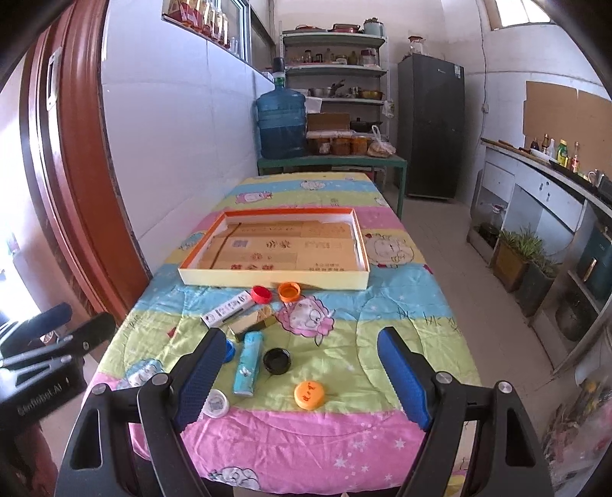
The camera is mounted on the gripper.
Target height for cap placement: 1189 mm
1. Is the red cap near (261,294) nearer to the point the photo was taken from than the dark fridge near (430,122)? Write 1 for yes and 0 for no.
1
2. How far away from the viewer does the orange cap near (290,291) sit?
13.3 inches.
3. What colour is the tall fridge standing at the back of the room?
Dark grey
4. Of the white lid near (216,408) and the light-blue tube near (249,361), which sits deeper in the scene?
The light-blue tube is the farther one.
5. what is distance of the black cap near (277,360) to the camera
9.7 inches.
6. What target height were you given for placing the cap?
The target height for placing the cap is 1189 mm.
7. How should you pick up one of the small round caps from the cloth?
Close the jaws gently on opposite sides of its rim and lift straight up so the cloth doesn't bunch.
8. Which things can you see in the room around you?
I can see a table with a patterned cloth, a shallow box, several round caps, a large water bottle, shelves of cookware, a fridge and a kitchen counter.
